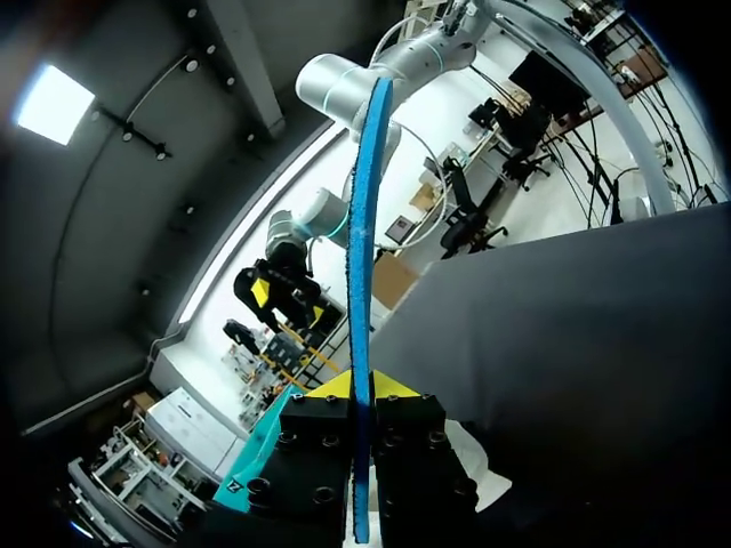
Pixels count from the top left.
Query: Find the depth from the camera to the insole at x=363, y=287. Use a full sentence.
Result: The insole at x=363, y=287 appears at a camera distance of 0.080 m.
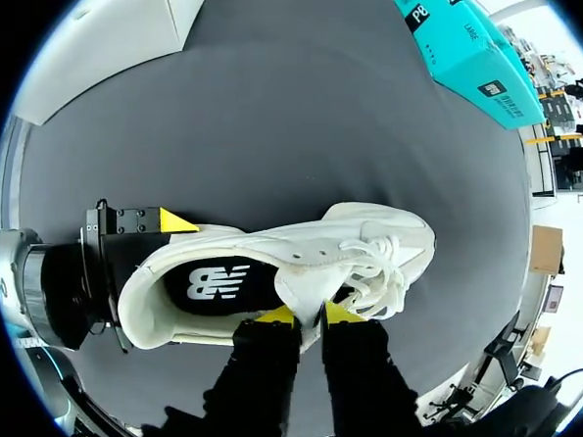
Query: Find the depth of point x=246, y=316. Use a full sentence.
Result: Point x=246, y=316 appears at a camera distance of 0.161 m.
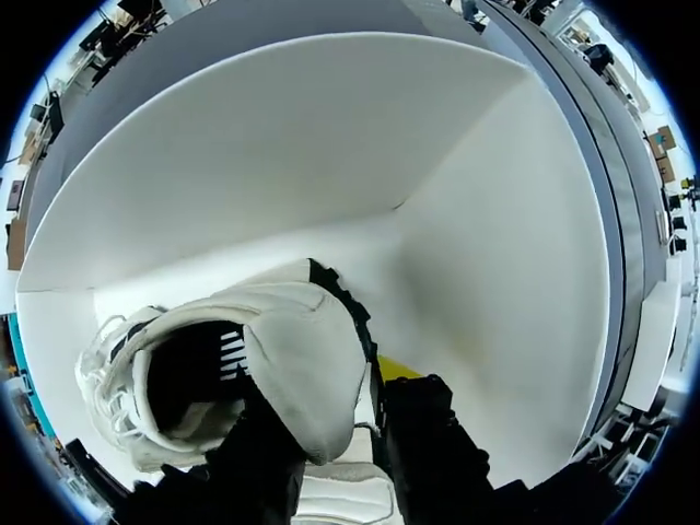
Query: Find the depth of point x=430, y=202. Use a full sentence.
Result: Point x=430, y=202 appears at a camera distance of 0.109 m.
